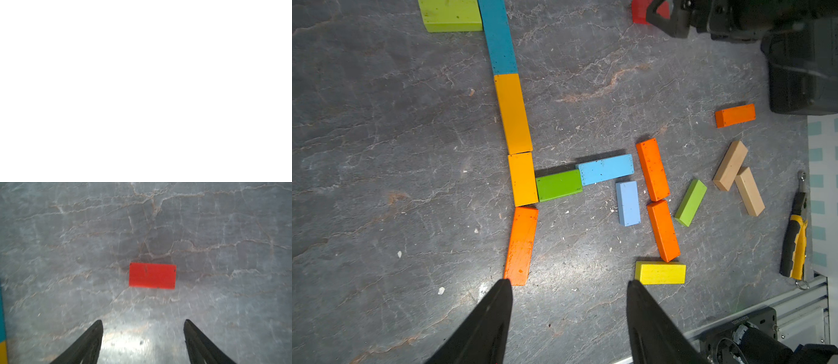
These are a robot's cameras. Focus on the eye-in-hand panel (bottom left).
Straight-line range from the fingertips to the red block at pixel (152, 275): 0.059 m.
